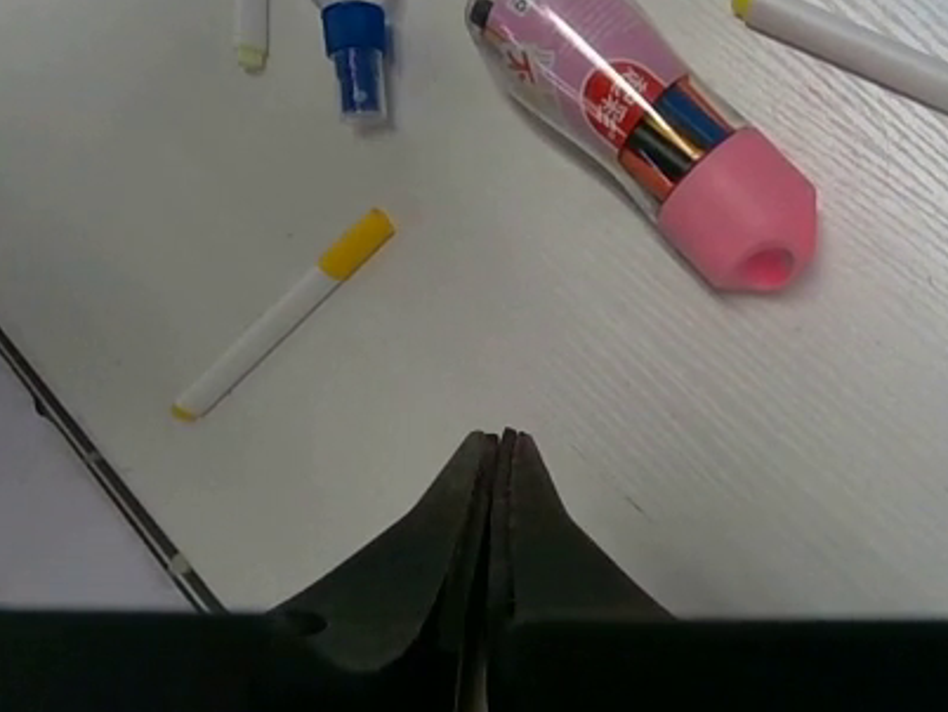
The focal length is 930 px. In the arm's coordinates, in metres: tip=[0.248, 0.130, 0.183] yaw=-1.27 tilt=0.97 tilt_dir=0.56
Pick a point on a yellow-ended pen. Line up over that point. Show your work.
Yellow-ended pen: pixel (359, 244)
Spot straight below the gripper: (696, 418)
Error right in the image ~ -0.126 m
Error up in the image ~ 0.062 m
Image right, in the arm's axes = (cos(yaw), sin(yaw)) = (cos(-1.27), sin(-1.27)) = (0.296, -0.955)
Image up, in the arm's axes = (-sin(yaw), cos(yaw)) = (0.955, 0.296)
Move = error right * image right + error up * image up = -0.126 * (0.296, -0.955) + 0.062 * (0.955, 0.296) = (0.022, 0.139) m
New position = tip + move = (0.248, 0.130) + (0.022, 0.139) = (0.270, 0.269) m
Distance to move = sqrt(0.022**2 + 0.139**2) = 0.141 m
Lined up already (within 0.02 m)? 0.141 >= 0.02, so no
